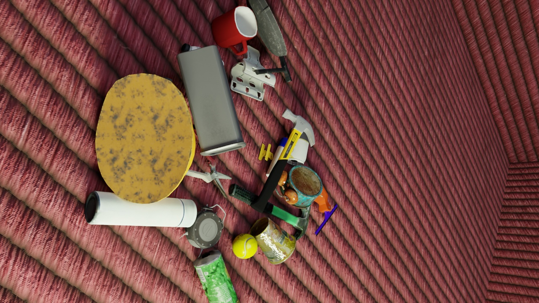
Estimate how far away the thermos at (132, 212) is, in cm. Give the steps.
Opposite edges: (84, 207), (197, 213)
True span across the line of sight ≈ 24.2 cm
Span in pixels = sqrt((197 - 84)^2 + (213 - 207)^2) = 113 px
Focal length ≈ 390 px
Distance = focal length * true span / span in pixels = 390 * 24.2 / 113 = 83.5 cm
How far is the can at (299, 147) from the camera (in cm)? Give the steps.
Opposite edges: (305, 133), (291, 165)
True span across the line of sight ≈ 10.7 cm
Span in pixels = sqrt((305 - 291)^2 + (165 - 133)^2) = 35 px
Distance = focal length * true span / span in pixels = 390 * 10.7 / 35 = 119.2 cm
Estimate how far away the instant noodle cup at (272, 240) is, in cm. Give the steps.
Opposite edges: (260, 218), (287, 258)
True span across the line of sight ≈ 13.5 cm
Span in pixels = sqrt((287 - 260)^2 + (258 - 218)^2) = 48 px
Distance = focal length * true span / span in pixels = 390 * 13.5 / 48 = 109.7 cm
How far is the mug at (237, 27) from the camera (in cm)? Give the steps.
Opposite edges: (238, 6), (238, 55)
True span across the line of sight ≈ 13.2 cm
Span in pixels = 55 - 6 = 49 px
Distance = focal length * true span / span in pixels = 390 * 13.2 / 49 = 105.1 cm
